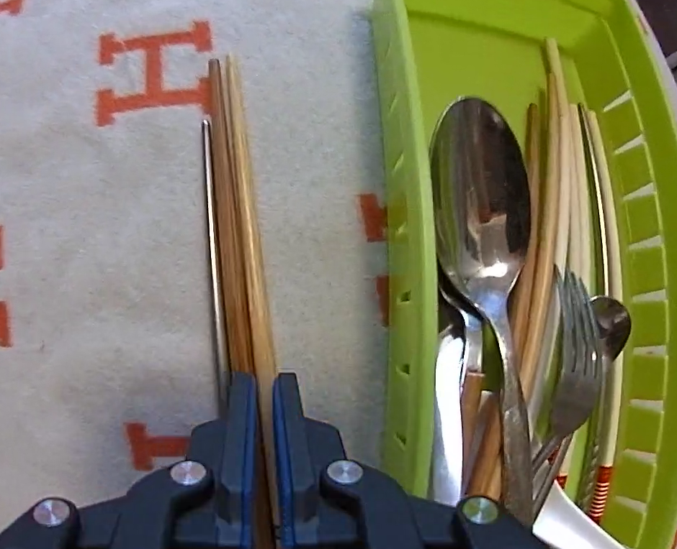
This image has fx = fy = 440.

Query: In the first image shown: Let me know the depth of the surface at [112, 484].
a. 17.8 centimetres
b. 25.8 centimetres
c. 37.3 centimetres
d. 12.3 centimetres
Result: d. 12.3 centimetres
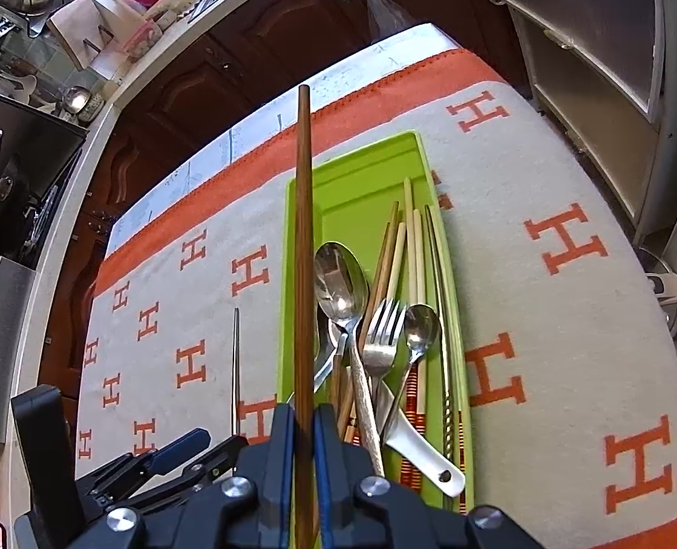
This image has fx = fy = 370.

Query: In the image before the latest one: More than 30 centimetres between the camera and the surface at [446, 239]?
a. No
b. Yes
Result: a. No
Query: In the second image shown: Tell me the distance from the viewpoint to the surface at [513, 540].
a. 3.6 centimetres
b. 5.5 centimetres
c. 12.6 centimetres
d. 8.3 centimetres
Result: b. 5.5 centimetres
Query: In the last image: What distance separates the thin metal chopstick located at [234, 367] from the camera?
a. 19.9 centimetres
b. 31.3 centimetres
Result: b. 31.3 centimetres
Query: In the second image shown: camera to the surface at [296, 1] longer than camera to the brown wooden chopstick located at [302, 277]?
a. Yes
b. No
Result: a. Yes
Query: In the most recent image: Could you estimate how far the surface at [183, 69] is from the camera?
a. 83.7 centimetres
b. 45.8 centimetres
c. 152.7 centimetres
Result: a. 83.7 centimetres
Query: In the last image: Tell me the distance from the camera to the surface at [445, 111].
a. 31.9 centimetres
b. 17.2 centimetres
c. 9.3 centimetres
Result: a. 31.9 centimetres
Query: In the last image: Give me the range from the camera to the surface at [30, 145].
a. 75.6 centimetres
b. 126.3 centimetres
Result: a. 75.6 centimetres
